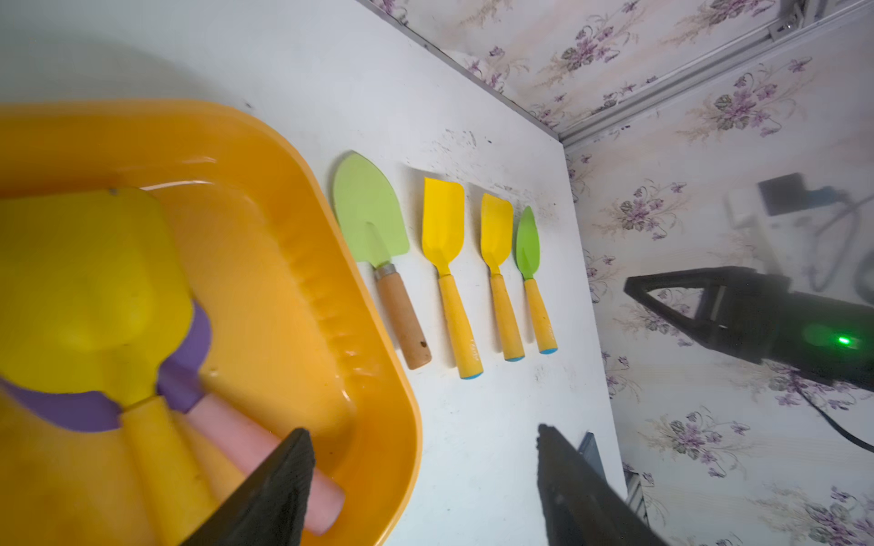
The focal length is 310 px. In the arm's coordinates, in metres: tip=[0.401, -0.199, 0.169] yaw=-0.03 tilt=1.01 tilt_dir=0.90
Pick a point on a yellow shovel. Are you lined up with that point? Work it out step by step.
Yellow shovel: pixel (89, 293)
Going straight down, the gripper lands at: (269, 401)
Gap right in the picture ≈ -0.093 m
Gap up in the picture ≈ 0.053 m
Picture right, in the arm's axes = (cos(yaw), sin(yaw)) = (cos(-0.03), sin(-0.03)) = (1.000, -0.030)
Picture up, in the arm's axes = (-sin(yaw), cos(yaw)) = (0.030, 1.000)
Move = gap right × picture right + gap up × picture up = -0.093 × (1.000, -0.030) + 0.053 × (0.030, 1.000) = (-0.091, 0.056) m
New position = tip + move = (0.401, -0.199) + (-0.091, 0.056) = (0.310, -0.143) m
Distance to move = √((-0.091)² + 0.056²) = 0.107 m
Lined up (within 0.02 m)? 0.107 ≥ 0.02, so no
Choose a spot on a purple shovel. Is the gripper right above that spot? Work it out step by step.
Purple shovel: pixel (222, 421)
Going straight down, the gripper lands at: (269, 401)
Gap right in the picture ≈ -0.027 m
Gap up in the picture ≈ -0.008 m
Picture right, in the arm's axes = (cos(yaw), sin(yaw)) = (cos(-0.03), sin(-0.03)) = (1.000, -0.030)
Picture up, in the arm's axes = (-sin(yaw), cos(yaw)) = (0.030, 1.000)
Move = gap right × picture right + gap up × picture up = -0.027 × (1.000, -0.030) + (-0.008) × (0.030, 1.000) = (-0.027, -0.007) m
New position = tip + move = (0.401, -0.199) + (-0.027, -0.007) = (0.374, -0.206) m
Distance to move = √((-0.027)² + (-0.007)²) = 0.028 m
Lined up (within 0.02 m)? 0.028 ≥ 0.02, so no
